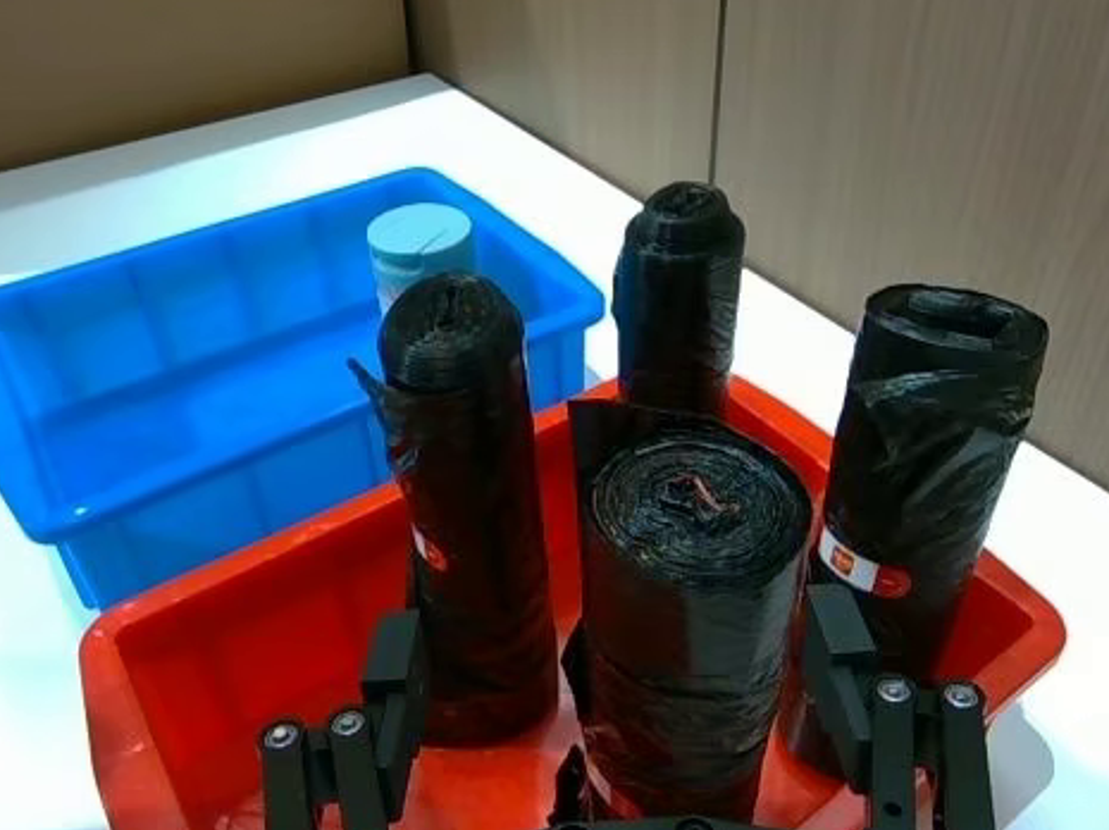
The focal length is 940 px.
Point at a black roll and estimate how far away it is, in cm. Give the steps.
Pixel: (683, 246)
Edge pixels: (613, 288), (739, 302)
Span in pixels = sqrt((739 - 613)^2 + (302 - 288)^2) = 127 px
Real span ≈ 4.1 cm
Depth = focal length * real span / span in pixels = 940 * 4.1 / 127 = 30.3 cm
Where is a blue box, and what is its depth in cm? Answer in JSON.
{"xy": [170, 409], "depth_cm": 46.3}
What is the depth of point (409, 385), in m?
0.231
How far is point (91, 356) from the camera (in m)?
0.455
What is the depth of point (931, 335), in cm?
23.5
